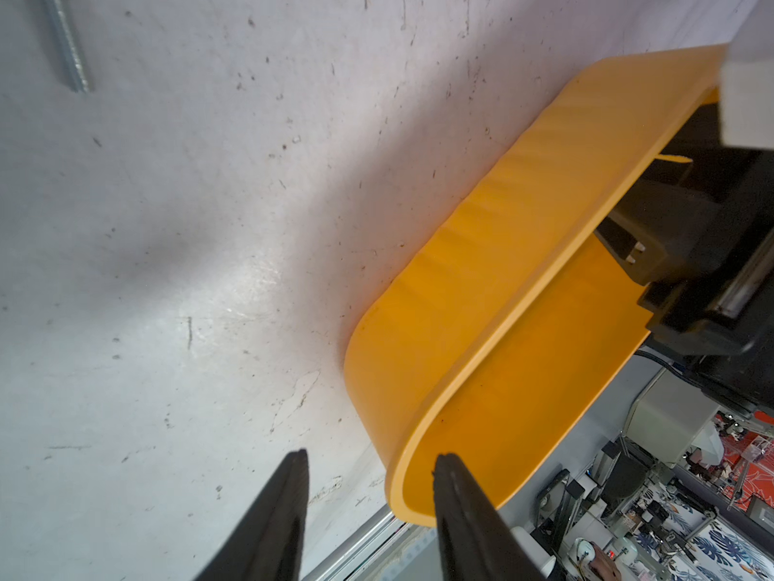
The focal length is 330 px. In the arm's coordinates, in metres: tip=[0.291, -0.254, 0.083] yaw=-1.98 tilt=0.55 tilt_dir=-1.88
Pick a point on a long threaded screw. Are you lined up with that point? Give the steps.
Long threaded screw: at (70, 51)
Going straight down, the gripper lands at: (295, 348)
Offset right in the picture ≈ -0.047 m
Offset up in the picture ≈ 0.102 m
Picture right, in the arm's axes = (cos(yaw), sin(yaw)) = (cos(-1.98), sin(-1.98)) = (-0.398, -0.917)
Picture up, in the arm's axes = (-sin(yaw), cos(yaw)) = (0.917, -0.398)
Move = offset right × picture right + offset up × picture up = -0.047 × (-0.398, -0.917) + 0.102 × (0.917, -0.398) = (0.112, 0.003) m
New position = tip + move = (0.291, -0.254) + (0.112, 0.003) = (0.403, -0.251) m
Distance to move = √(0.112² + 0.003²) = 0.112 m
Lined up (within 0.02 m)? 0.112 ≥ 0.02, so no
